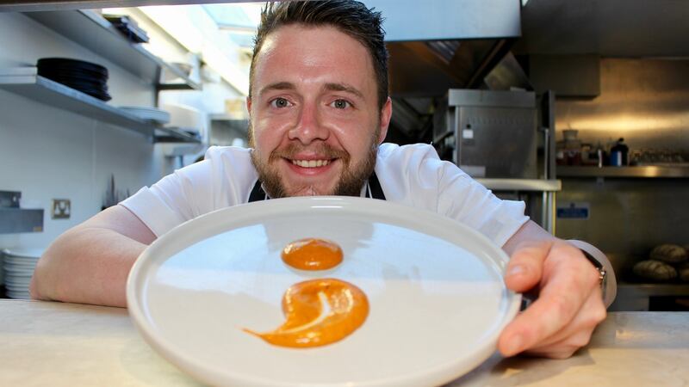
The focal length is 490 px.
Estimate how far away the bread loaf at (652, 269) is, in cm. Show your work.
Opposite edges: (632, 267), (677, 274)
Real span ≈ 33.7 cm
Span in the image = sqrt((677 - 632)^2 + (274 - 267)^2) = 46 px
Depth = focal length * real span / span in the image = 490 * 33.7 / 46 = 359.0 cm
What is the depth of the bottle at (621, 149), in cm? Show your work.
Opposite edges: (621, 137), (621, 165)
Real span ≈ 23.6 cm
Span in the image = 165 - 137 = 28 px
Depth = focal length * real span / span in the image = 490 * 23.6 / 28 = 413.0 cm
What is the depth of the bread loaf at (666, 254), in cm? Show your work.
Opposite edges: (649, 254), (688, 254)
Real span ≈ 30.3 cm
Span in the image = 688 - 649 = 39 px
Depth = focal length * real span / span in the image = 490 * 30.3 / 39 = 380.7 cm
